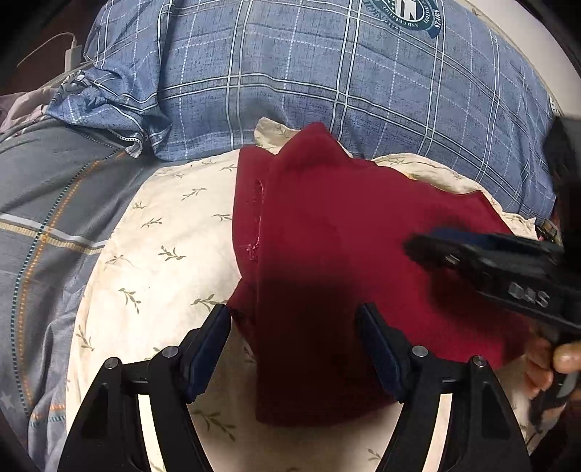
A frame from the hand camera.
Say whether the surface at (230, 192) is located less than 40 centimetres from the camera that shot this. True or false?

true

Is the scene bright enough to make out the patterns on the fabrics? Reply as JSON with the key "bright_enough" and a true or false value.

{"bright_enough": true}

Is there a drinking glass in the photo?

No, there is no drinking glass in the photo.

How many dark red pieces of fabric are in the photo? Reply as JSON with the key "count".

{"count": 1}

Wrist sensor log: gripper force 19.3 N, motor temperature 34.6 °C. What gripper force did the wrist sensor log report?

19.3 N

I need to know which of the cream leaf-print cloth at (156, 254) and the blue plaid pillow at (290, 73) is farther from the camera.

the blue plaid pillow

